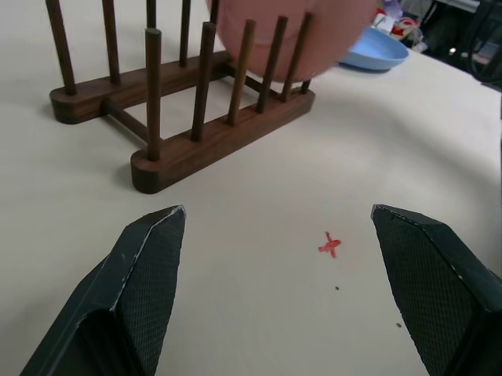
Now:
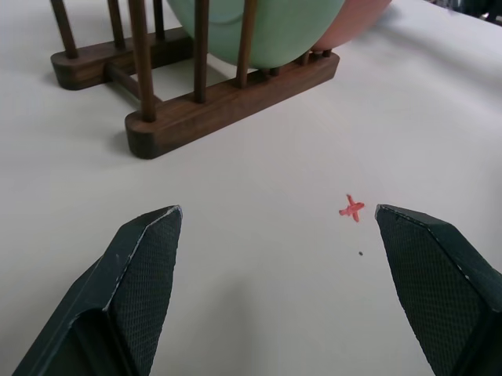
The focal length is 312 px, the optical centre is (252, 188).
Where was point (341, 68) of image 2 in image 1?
[317, 105]
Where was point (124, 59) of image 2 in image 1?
[120, 94]
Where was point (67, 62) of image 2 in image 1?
[66, 99]
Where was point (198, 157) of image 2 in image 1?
[195, 191]
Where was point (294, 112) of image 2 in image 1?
[278, 146]
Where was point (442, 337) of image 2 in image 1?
on the gripper
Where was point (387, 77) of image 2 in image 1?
[356, 112]
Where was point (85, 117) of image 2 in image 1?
[85, 151]
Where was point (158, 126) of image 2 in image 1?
[162, 165]
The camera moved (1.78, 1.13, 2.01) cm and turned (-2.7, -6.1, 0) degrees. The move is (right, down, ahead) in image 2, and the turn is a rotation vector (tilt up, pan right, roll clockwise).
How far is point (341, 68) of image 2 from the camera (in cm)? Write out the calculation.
Same point in image 1: (317, 105)
Lens distortion: small
With the camera's turn undone = (317, 105) rotated by (2.7, 6.1, 0) degrees = (354, 86)
Shift in y = 86 - 68 = 18 px
Pixels from centre = 86 - 188 = -102 px
Depth = (focal length * move down - pixels from centre * move ahead) / shift = (312 * 1.13 - (-102) * 2.01) / 18 = (352.56 - (-205.02)) / 18 = 557.58 / 18 = 31.0 cm
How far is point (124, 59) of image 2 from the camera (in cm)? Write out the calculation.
Same point in image 1: (120, 94)
Lens distortion: small
With the camera's turn undone = (120, 94) rotated by (2.7, 6.1, 0) degrees = (156, 82)
Shift in x = 156 - 124 = 32 px
Pixels from centre = 156 - 252 = -96 px
Depth = (focal length * move right - pixels from centre * move ahead) / shift = (312 * 1.78 - (-96) * 2.01) / 32 = (555.36 - (-192.96)) / 32 = 748.32 / 32 = 23.4 cm
